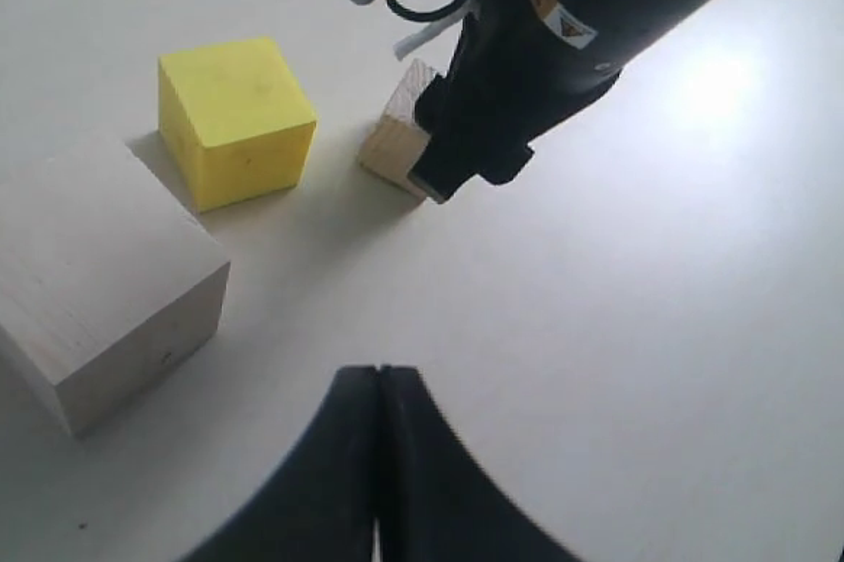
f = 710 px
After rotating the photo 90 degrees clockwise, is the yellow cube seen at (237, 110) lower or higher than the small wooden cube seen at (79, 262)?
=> lower
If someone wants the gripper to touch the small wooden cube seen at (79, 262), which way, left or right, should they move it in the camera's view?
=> left
